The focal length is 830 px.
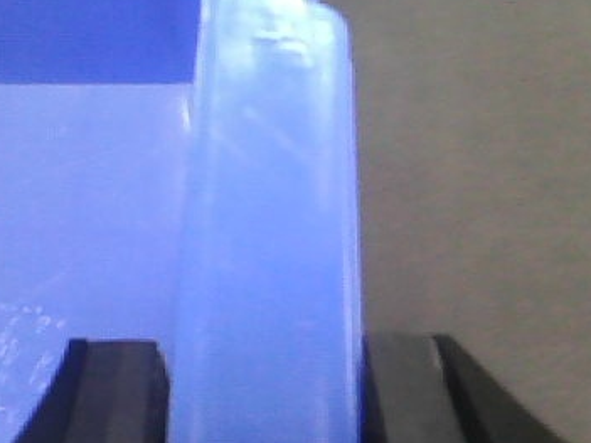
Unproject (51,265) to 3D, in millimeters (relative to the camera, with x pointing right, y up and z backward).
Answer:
(-83, -15, -280)

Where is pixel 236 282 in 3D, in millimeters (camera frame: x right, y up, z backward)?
(-7, -7, -102)

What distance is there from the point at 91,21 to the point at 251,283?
19.4 centimetres

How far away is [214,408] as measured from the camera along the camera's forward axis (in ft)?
0.317

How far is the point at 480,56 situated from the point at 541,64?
0.039 m

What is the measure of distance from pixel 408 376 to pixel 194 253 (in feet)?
0.098

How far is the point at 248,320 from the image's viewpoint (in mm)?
101

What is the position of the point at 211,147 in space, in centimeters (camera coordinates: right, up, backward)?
(-1.1, 1.0, -11.1)

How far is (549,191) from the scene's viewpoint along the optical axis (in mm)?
510

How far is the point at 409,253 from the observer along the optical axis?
1.599 ft

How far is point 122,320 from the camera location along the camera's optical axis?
0.283 m

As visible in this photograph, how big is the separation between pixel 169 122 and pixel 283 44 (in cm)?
21.3

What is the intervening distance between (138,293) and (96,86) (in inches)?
3.23

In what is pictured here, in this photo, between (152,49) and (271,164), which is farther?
(152,49)

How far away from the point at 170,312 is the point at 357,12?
1.155ft

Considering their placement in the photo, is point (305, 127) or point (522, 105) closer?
point (305, 127)

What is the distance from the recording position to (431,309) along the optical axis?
472mm

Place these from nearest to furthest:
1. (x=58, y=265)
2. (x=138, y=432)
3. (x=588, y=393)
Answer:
1. (x=138, y=432)
2. (x=58, y=265)
3. (x=588, y=393)

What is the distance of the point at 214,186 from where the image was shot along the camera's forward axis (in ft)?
0.357

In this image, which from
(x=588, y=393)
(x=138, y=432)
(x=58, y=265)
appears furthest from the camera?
(x=588, y=393)

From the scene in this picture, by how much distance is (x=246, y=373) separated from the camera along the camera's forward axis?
0.324 feet

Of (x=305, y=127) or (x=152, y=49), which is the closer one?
(x=305, y=127)

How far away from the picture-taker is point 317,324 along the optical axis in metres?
0.102
